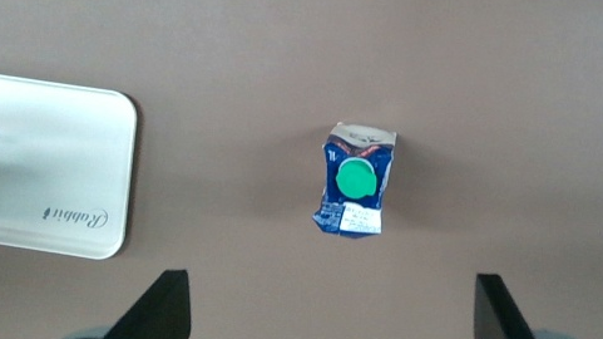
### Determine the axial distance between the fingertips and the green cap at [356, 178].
25.4 cm

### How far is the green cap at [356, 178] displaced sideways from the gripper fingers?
right by 0.2 cm

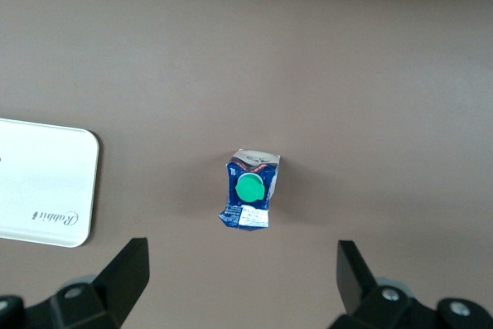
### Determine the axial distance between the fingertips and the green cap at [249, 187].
22.0 cm

